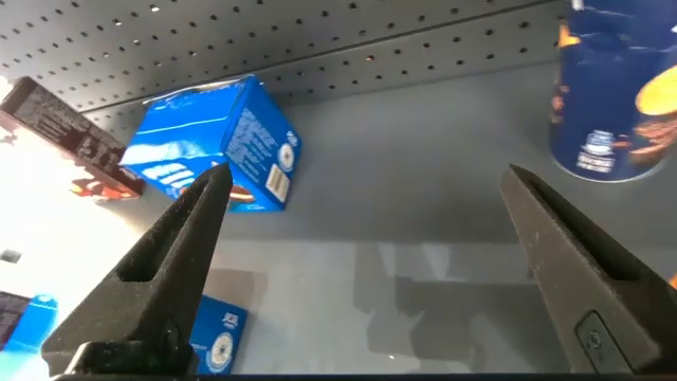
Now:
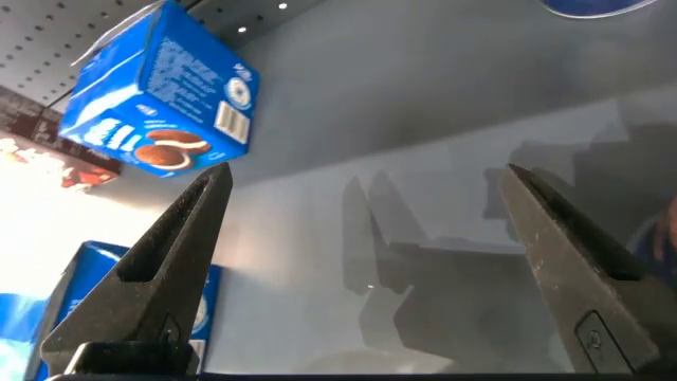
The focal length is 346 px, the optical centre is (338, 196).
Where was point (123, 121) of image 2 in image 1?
[188, 167]
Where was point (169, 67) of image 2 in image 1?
[244, 133]
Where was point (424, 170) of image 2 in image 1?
[444, 266]
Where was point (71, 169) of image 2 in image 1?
[97, 183]
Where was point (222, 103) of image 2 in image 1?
[274, 165]
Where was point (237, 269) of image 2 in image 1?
[261, 315]
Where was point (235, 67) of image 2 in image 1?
[287, 134]
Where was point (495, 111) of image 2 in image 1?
[506, 230]
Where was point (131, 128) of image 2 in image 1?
[191, 173]
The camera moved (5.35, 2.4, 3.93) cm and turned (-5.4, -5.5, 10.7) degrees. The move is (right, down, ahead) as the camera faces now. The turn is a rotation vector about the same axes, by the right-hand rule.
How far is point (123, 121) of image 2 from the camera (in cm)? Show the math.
Same point in image 1: (188, 167)
Lens distortion: small
Corrected for the turn = (188, 167) rotated by (5.4, 5.5, -10.7) degrees = (219, 160)
Parallax in x = 219 - 123 = 96 px
Pixels from centre = 219 - 338 = -119 px
Depth = (focal length * move right - pixels from centre * move ahead) / parallax = (346 * 5.35 - (-119) * 3.93) / 96 = (1851.1 - (-467.67)) / 96 = 2318.77 / 96 = 24.2 cm
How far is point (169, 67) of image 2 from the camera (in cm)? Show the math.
Same point in image 1: (244, 133)
Lens distortion: small
Corrected for the turn = (244, 133) rotated by (5.4, 5.5, -10.7) degrees = (264, 116)
Parallax in x = 264 - 169 = 95 px
Pixels from centre = 264 - 338 = -74 px
Depth = (focal length * move right - pixels from centre * move ahead) / parallax = (346 * 5.35 - (-74) * 3.93) / 95 = (1851.1 - (-290.82)) / 95 = 2141.92 / 95 = 22.5 cm
